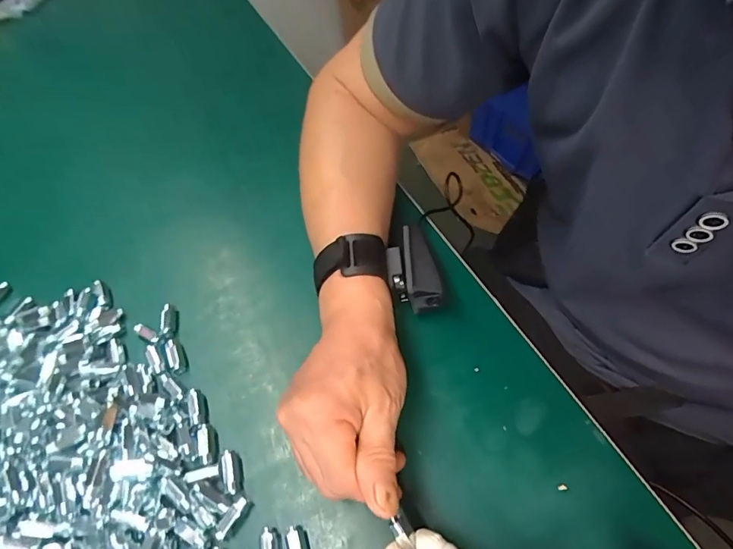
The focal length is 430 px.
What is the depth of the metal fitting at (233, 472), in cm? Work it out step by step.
Edges: (229, 450), (234, 495)
True size ~ 3.2 cm
Apparent size = sqrt((234 - 229)**2 + (495 - 450)**2) = 45 px
Distance from the camera = focal length * true size / apparent size = 430 * 3.2 / 45 = 30.6 cm
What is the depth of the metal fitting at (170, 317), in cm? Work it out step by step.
Edges: (169, 303), (169, 335)
True size ~ 2.7 cm
Apparent size = 335 - 303 = 32 px
Distance from the camera = focal length * true size / apparent size = 430 * 2.7 / 32 = 36.3 cm
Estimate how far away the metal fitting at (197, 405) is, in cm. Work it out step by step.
Edges: (194, 388), (199, 425)
True size ~ 2.8 cm
Apparent size = sqrt((199 - 194)**2 + (425 - 388)**2) = 37 px
Distance from the camera = focal length * true size / apparent size = 430 * 2.8 / 37 = 32.5 cm
